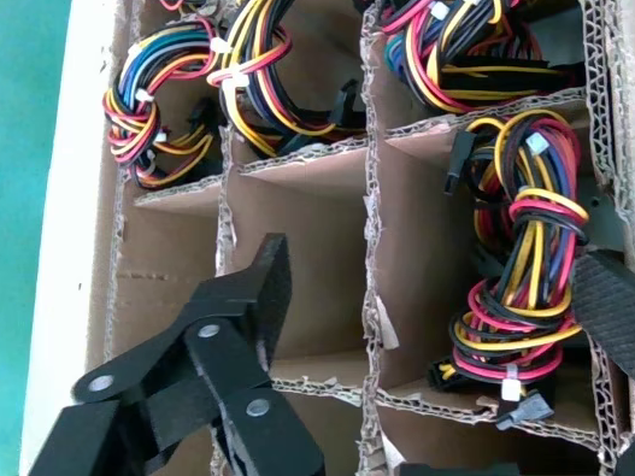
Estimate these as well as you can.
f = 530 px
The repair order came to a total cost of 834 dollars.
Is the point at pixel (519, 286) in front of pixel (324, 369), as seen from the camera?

yes

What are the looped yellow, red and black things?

They are coiled bundles of electrical wires with connectors.

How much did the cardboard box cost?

The photo can't tell that.

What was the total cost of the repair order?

834 dollars

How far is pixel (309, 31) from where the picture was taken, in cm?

27.0

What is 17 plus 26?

It is 43.

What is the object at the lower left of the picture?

It is a black gripper finger with jointed links and metal screws or pins.

